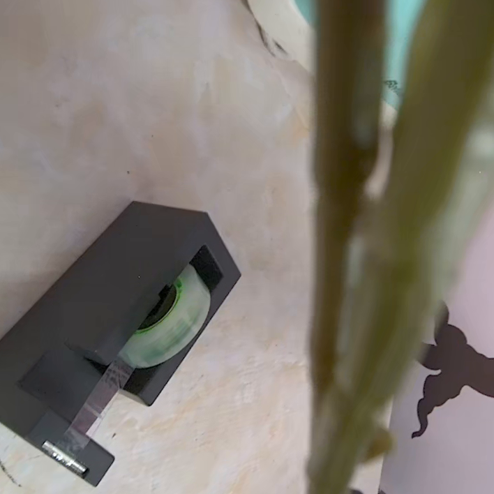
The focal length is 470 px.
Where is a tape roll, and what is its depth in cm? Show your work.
Location: (176, 319)
Endpoints: (152, 309), (193, 338)
Size in the image = √((193 − 152)² + (338 − 309)²) = 50 px
Physical size ≈ 2.2 cm
Depth = focal length × physical size ÷ size in the image = 470 × 2.2 ÷ 50 = 20.7 cm
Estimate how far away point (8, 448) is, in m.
0.216
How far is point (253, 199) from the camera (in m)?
0.341
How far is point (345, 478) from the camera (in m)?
0.085
